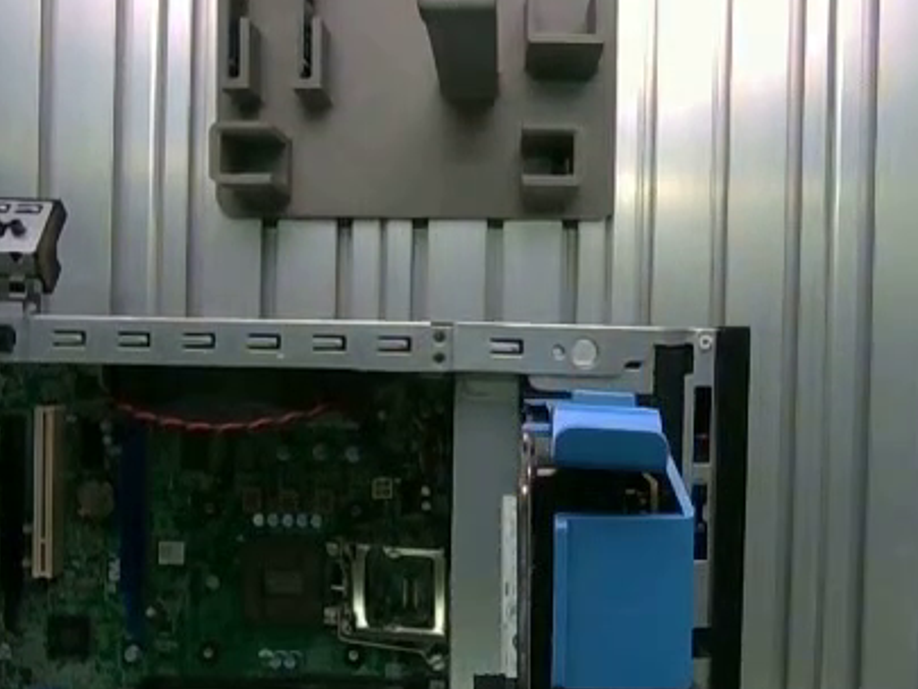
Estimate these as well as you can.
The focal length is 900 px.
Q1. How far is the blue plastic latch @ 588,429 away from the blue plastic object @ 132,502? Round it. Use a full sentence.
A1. As the crow flies, the blue plastic latch @ 588,429 to the blue plastic object @ 132,502 is 15 in.

